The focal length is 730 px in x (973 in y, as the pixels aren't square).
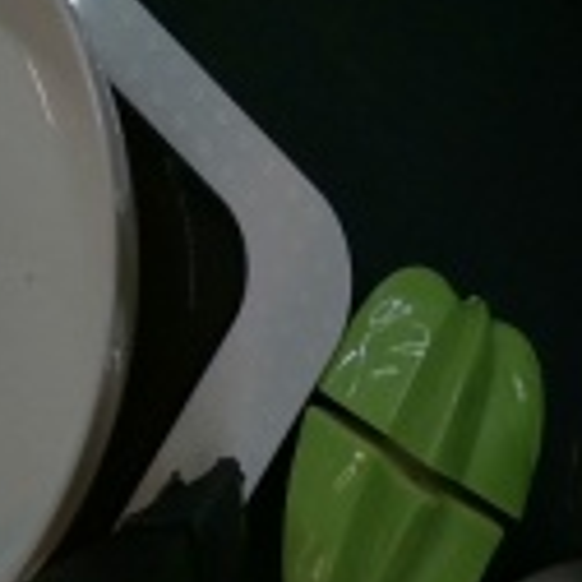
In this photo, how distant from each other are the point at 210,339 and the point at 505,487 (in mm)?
76

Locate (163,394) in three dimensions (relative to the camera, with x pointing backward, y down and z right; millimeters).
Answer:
(-182, 19, -31)

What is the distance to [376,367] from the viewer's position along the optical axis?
169 millimetres

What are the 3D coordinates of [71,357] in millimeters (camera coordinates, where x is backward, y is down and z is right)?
(-169, 12, -49)

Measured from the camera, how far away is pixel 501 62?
7.44 inches

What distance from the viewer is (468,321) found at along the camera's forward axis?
0.168 m

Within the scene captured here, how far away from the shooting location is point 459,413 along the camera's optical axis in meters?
0.162

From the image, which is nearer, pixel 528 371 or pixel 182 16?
pixel 528 371

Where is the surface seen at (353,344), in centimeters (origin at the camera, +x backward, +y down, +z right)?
(-17.1, 0.9, 1.5)

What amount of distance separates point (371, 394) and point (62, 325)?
0.233 ft

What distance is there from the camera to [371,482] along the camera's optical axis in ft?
0.539

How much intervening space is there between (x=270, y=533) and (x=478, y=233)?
78mm

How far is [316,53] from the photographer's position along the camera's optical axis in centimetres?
19.3

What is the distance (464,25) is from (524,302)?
0.184 feet

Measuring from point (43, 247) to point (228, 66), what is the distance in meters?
0.057

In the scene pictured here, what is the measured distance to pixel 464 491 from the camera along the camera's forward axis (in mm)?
166

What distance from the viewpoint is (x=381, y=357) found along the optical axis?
0.169 m

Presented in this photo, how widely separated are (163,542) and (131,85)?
0.095m

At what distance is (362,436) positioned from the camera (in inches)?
6.55
